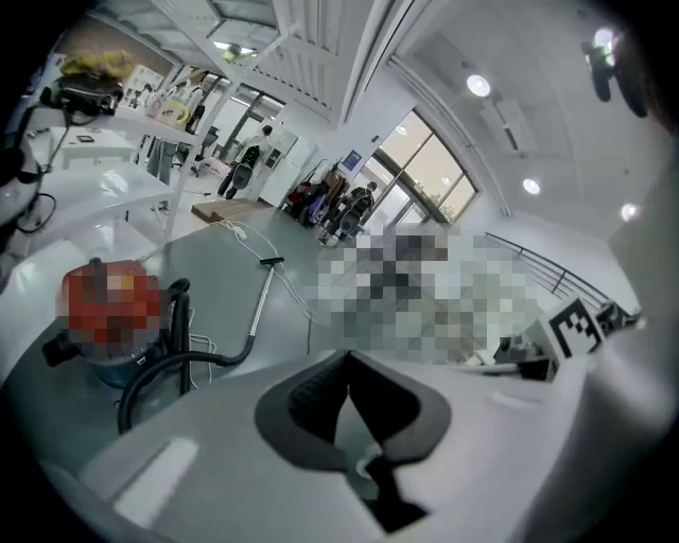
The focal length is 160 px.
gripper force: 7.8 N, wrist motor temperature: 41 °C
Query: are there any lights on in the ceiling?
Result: yes, several round ceiling lights are on.
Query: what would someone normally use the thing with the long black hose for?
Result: it's normally used for vacuuming up dust and dirt from the floor.
Query: Does the camera see the point at (x=338, y=182) from a shorter distance than the point at (x=243, y=344)? Return JSON.
Result: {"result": false}
Query: Distance of the point at (x=353, y=188) from the lens in metres? Return JSON.
Result: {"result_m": 3.86}
Query: what depth is the point at (x=255, y=225) at
Measure in metres. Return JSON.
Result: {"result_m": 1.96}
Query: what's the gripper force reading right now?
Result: 7.8 N
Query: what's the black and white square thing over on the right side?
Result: it's a printed marker with a blocky black and white pattern.
Query: What's nearer the camera in this picture, the black floor nozzle at (x=272, y=260) or the point at (x=342, y=132)? Return JSON.
Result: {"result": "black floor nozzle at (x=272, y=260)"}
